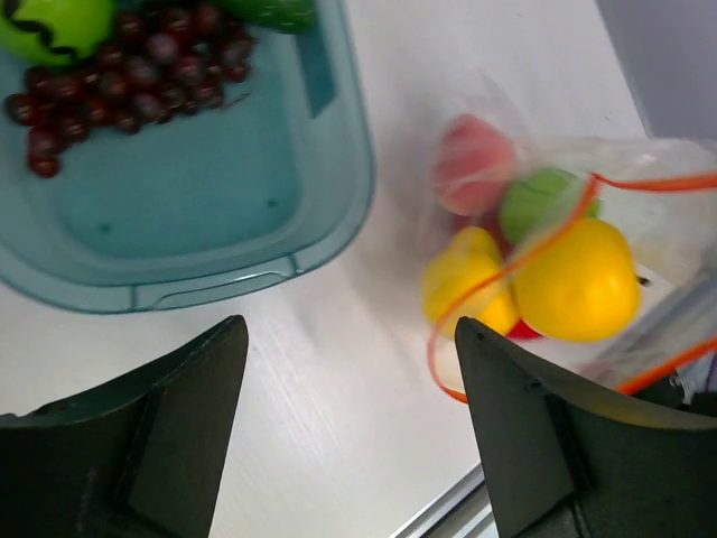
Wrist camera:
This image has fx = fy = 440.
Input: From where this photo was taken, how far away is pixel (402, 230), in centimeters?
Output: Around 42.2 centimeters.
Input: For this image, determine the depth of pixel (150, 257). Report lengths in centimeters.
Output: Its depth is about 33.3 centimeters.
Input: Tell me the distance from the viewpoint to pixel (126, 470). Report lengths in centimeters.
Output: Depth: 7.1 centimeters.
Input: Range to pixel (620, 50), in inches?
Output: It's 22.5 inches away.
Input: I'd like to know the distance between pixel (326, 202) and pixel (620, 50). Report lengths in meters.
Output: They're about 0.497 meters apart.
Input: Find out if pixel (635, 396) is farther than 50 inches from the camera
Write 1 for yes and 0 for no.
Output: 0
